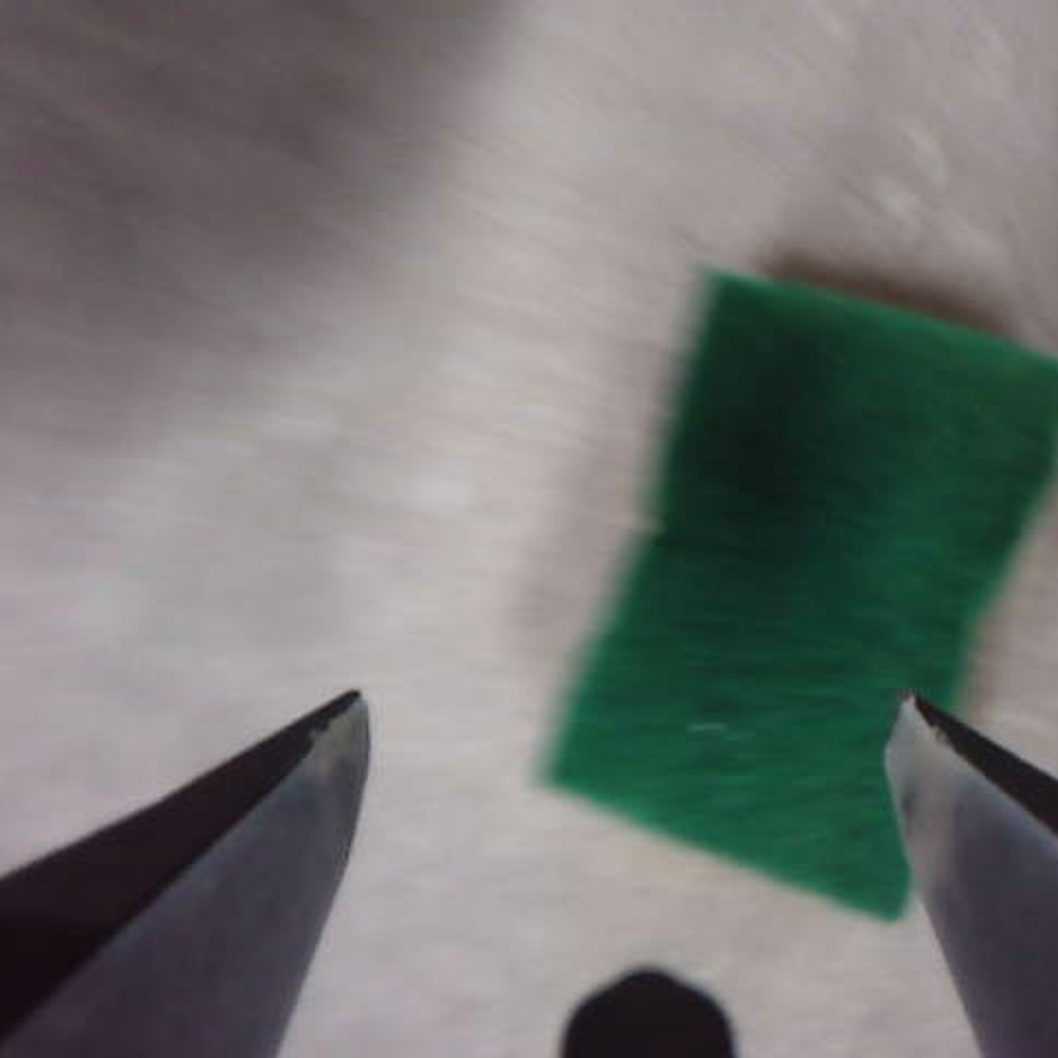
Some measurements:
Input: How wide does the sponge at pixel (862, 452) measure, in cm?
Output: About 5.9 centimeters across.
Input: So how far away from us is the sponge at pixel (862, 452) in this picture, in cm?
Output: 17.5 centimeters.
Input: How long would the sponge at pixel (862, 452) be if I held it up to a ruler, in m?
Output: Approximately 0.101 meters.
